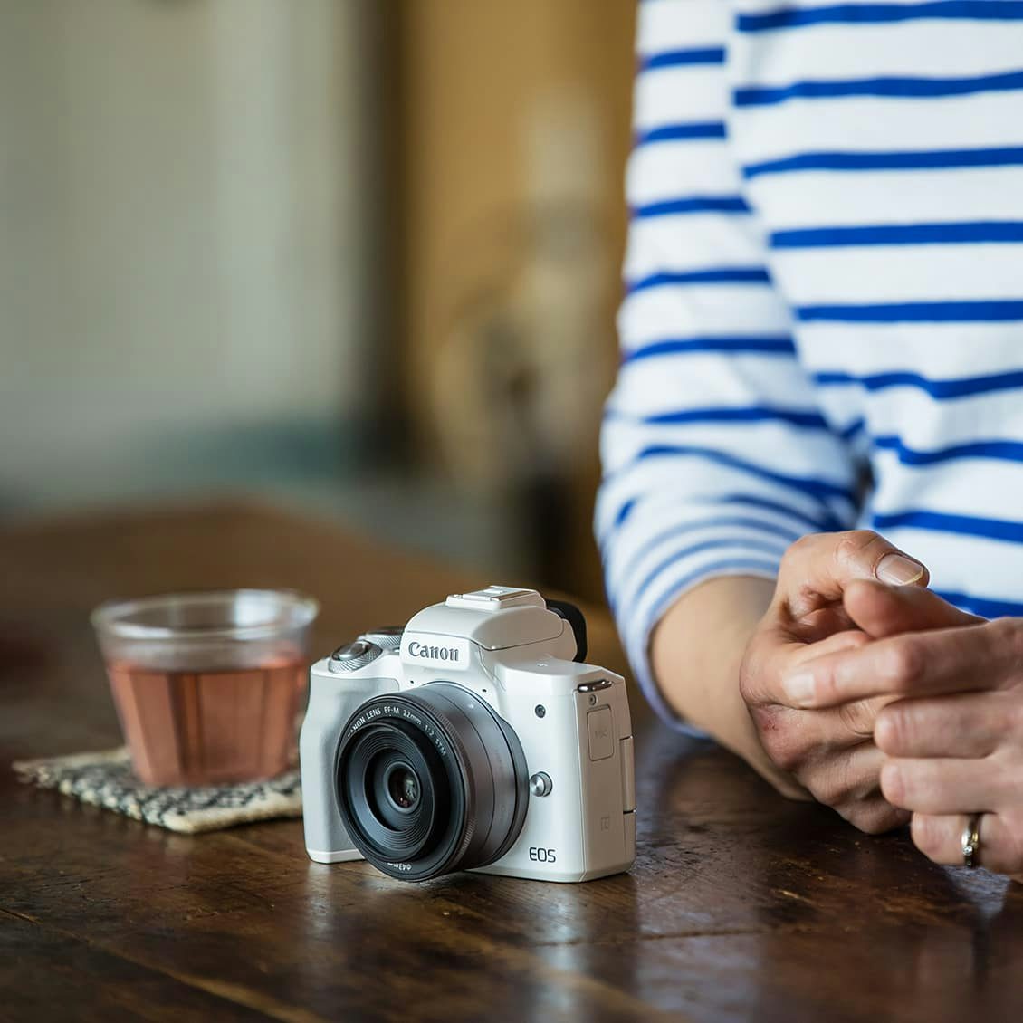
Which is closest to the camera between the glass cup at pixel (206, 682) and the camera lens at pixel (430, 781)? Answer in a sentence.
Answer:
The camera lens is the nearer one.
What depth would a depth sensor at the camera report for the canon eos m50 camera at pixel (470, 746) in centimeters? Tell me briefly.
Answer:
Looks like 74.5cm.
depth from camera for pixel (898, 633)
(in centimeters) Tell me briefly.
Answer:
About 74.4cm.
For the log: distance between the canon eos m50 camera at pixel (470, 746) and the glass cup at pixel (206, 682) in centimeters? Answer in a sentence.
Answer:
I'd say 15.8cm.
